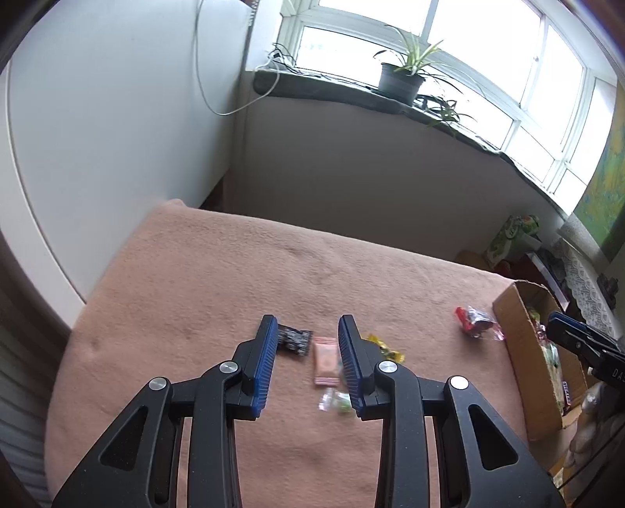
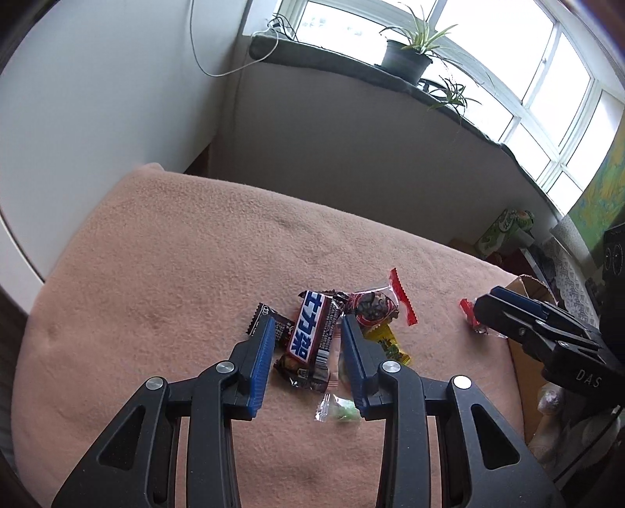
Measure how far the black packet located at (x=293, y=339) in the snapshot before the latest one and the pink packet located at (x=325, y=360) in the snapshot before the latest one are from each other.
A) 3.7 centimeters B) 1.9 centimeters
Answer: A
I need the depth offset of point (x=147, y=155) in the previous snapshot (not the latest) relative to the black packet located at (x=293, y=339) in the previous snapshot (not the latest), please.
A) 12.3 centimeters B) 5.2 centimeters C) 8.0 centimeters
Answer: B
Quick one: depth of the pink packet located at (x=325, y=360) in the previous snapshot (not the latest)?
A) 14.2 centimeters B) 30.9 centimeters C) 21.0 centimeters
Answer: C
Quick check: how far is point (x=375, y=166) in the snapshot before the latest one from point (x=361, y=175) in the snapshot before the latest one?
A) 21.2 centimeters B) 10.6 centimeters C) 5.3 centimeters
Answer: C
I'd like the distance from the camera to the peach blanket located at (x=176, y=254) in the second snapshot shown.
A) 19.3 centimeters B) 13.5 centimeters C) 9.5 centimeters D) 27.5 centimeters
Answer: A
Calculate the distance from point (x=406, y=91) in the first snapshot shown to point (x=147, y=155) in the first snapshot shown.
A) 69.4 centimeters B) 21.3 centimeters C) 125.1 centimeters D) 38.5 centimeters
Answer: A
